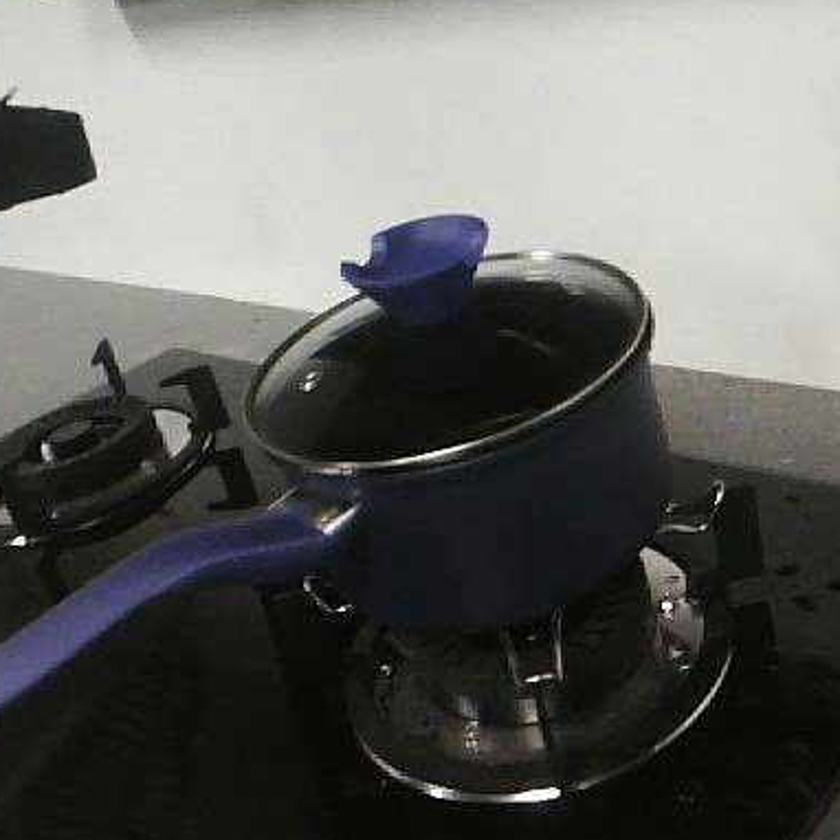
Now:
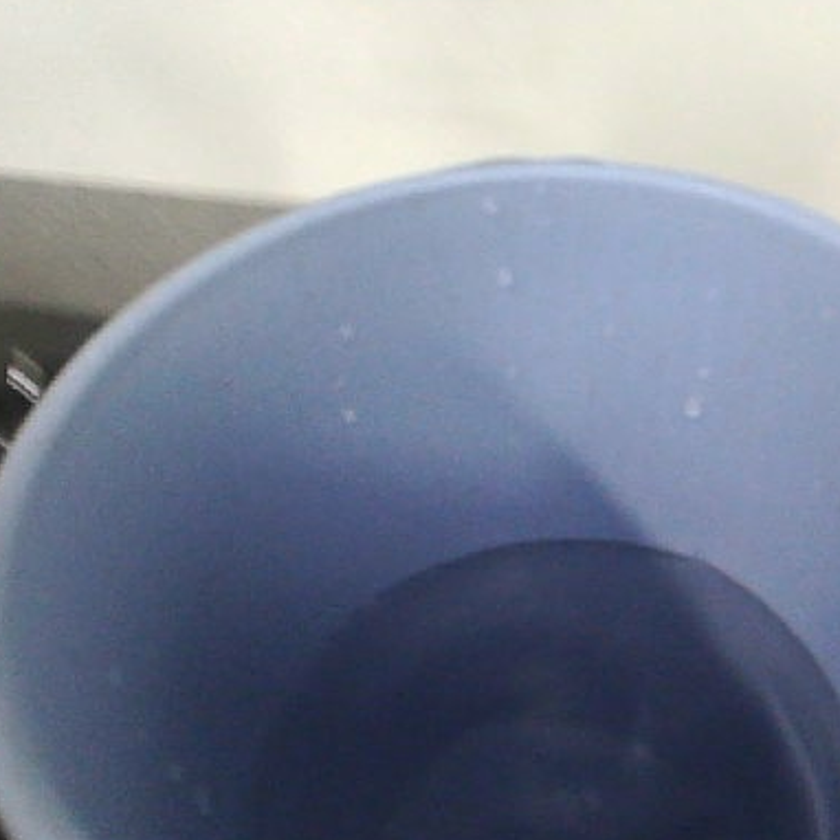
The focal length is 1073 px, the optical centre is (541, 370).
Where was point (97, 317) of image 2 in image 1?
[702, 457]
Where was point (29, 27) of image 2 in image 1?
[656, 260]
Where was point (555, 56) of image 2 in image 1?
out of view
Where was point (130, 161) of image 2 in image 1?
[710, 347]
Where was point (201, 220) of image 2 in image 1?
[762, 391]
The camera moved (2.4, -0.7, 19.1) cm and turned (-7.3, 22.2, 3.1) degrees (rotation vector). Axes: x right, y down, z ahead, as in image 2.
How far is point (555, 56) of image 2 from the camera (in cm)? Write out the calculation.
Match in image 1: out of view, so can't triangulate
Estimated depth: about 40.7 cm
